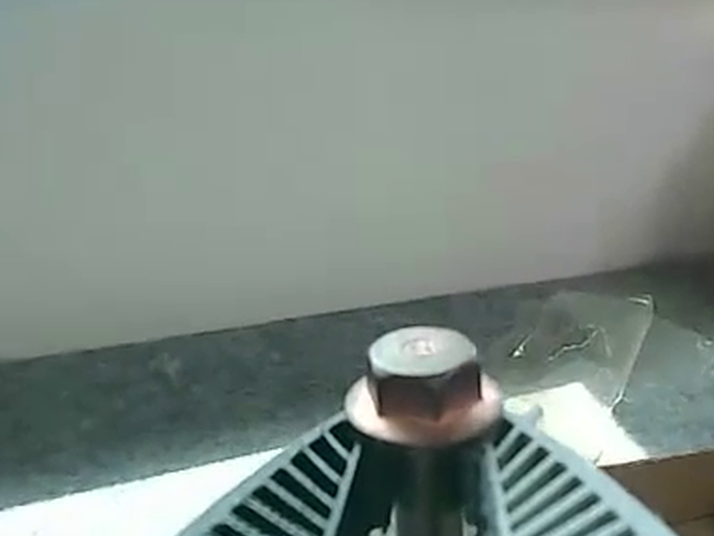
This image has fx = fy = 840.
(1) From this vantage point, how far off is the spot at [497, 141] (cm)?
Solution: 52.9 centimeters
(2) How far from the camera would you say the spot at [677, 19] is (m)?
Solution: 0.529 meters
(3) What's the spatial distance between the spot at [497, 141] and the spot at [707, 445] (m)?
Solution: 0.222 meters
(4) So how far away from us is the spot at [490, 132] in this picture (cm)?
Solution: 52.3 centimeters
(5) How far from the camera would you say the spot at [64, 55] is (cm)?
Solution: 41.7 centimeters
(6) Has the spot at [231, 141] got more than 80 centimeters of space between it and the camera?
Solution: no
